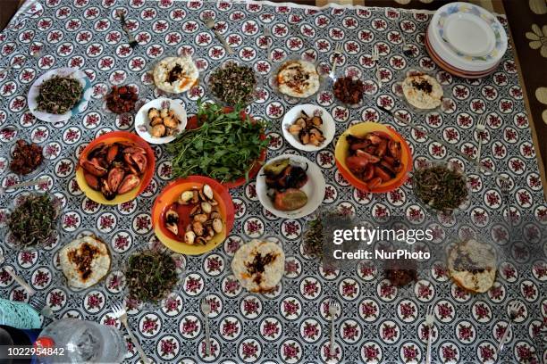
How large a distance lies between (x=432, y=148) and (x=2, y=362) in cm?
173

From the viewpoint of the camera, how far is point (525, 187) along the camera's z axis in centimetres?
183

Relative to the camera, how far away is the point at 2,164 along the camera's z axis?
1824 mm

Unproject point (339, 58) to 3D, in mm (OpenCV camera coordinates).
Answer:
(313, -591, 2082)

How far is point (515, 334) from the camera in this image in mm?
1604

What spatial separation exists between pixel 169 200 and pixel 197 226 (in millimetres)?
188

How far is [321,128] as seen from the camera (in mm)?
1851

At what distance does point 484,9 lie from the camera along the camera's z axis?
7.04 ft

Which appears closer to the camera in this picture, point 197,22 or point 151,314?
point 151,314

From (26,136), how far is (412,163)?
165 centimetres

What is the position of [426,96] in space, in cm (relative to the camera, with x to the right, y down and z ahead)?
(70, -39, 199)

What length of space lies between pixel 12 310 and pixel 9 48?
127 cm

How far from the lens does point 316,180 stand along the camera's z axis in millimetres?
1748

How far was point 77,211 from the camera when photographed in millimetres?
1751

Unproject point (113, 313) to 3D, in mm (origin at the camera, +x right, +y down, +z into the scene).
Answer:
(-584, 482, 1597)

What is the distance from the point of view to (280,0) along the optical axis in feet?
7.32

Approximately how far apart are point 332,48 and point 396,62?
12.3 inches

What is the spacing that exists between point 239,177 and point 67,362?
87 cm

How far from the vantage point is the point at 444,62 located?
6.64 feet

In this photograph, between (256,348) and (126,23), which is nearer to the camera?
(256,348)
